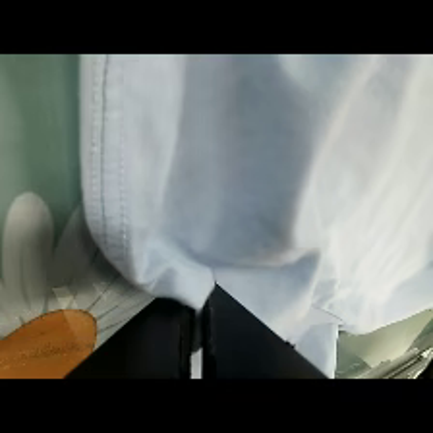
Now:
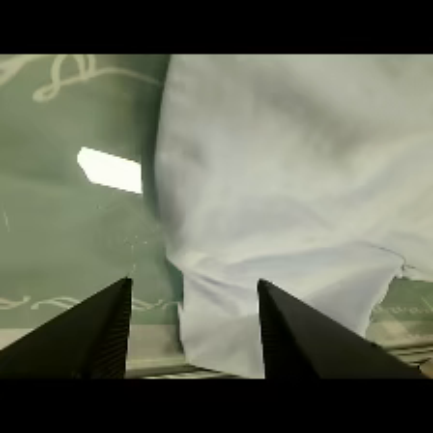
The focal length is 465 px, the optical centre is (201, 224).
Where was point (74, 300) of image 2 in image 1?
out of view
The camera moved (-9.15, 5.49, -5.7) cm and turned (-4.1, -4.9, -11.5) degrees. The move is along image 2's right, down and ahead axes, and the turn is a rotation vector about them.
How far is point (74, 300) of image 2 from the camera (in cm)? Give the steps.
Match in image 1: out of view, so can't triangulate
Estimated depth ≈ 22.6 cm
